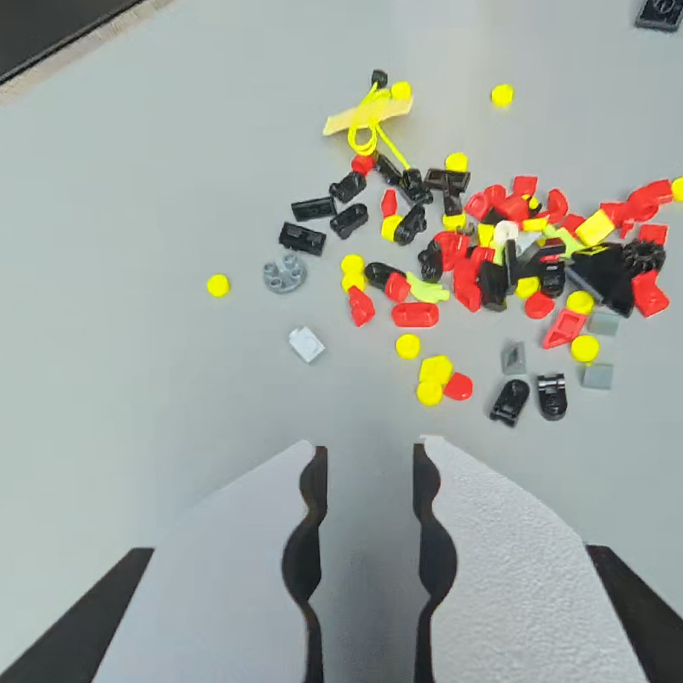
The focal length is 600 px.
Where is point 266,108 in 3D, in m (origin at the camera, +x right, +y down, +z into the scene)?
(-0.031, -0.093, 0.292)

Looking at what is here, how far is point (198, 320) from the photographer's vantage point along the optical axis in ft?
0.760

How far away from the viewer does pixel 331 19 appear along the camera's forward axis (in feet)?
1.040

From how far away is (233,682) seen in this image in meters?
0.065

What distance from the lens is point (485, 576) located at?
81mm

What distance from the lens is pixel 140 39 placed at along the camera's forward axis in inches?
13.63

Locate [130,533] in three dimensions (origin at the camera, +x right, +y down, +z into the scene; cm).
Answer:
(-6.8, 6.3, 18.6)

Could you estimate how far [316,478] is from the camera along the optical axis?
0.382 ft

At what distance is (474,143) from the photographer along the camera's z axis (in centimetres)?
25.2

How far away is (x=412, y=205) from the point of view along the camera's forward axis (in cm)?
23.8

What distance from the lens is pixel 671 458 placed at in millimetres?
161
